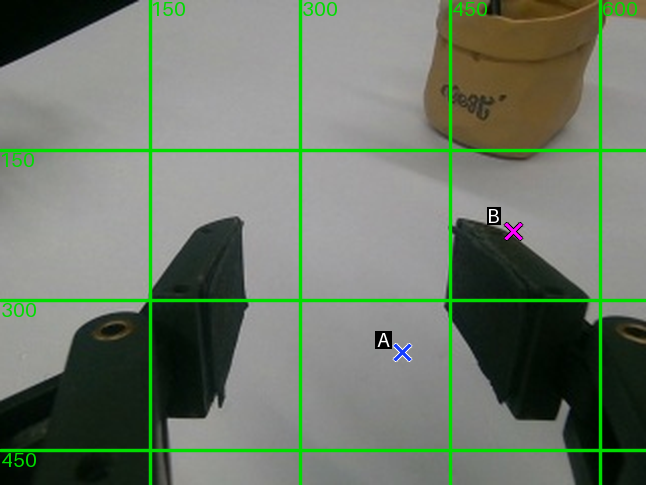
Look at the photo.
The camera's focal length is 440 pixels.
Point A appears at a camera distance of 18.1 cm.
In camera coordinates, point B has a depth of 21.5 cm.
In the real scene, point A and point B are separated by 8.6 cm, point to point.
